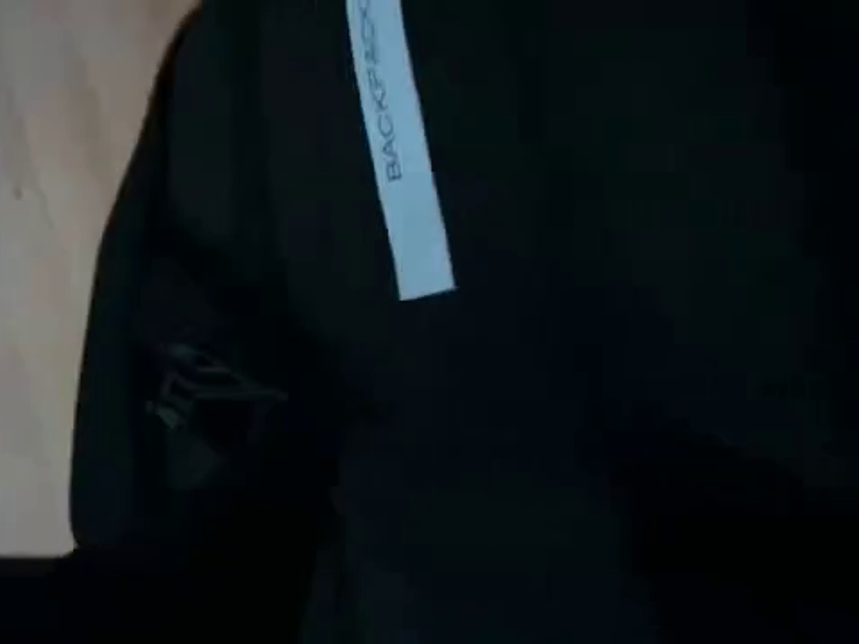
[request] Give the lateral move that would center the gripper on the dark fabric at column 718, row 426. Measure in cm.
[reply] right: 6.0 cm
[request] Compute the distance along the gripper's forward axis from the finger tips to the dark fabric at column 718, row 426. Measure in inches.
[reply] approximately 0.7 in
